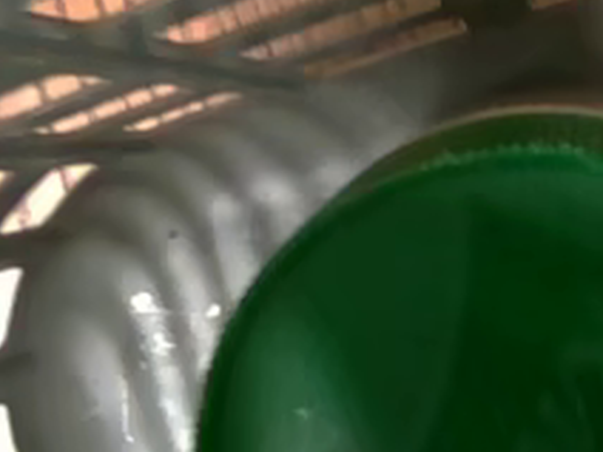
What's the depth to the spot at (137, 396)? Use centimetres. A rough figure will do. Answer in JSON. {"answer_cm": 20}
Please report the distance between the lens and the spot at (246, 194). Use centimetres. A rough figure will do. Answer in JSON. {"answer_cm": 18}
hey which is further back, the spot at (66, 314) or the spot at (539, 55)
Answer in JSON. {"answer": "spot at (66, 314)"}
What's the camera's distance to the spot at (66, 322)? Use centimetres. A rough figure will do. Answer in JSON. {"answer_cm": 20}
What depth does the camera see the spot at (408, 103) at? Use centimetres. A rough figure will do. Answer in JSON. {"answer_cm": 17}
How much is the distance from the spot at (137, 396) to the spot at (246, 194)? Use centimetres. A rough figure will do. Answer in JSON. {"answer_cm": 5}
